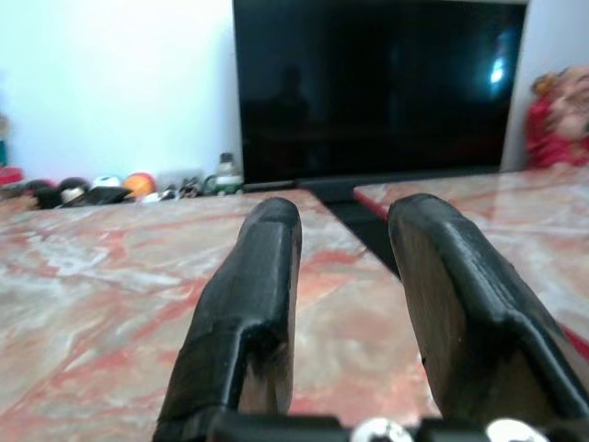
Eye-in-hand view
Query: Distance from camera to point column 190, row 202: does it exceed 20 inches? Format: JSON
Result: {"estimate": true}
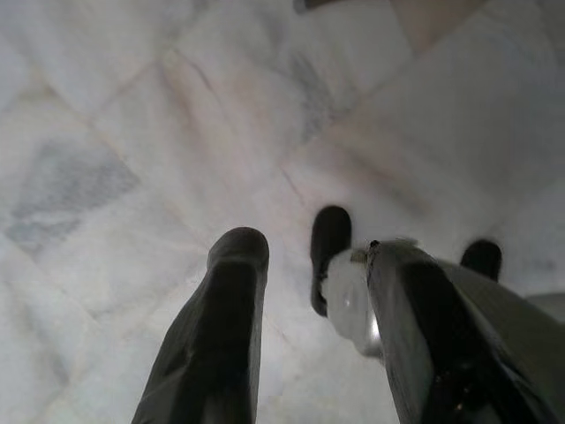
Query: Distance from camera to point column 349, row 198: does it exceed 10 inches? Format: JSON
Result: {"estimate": true}
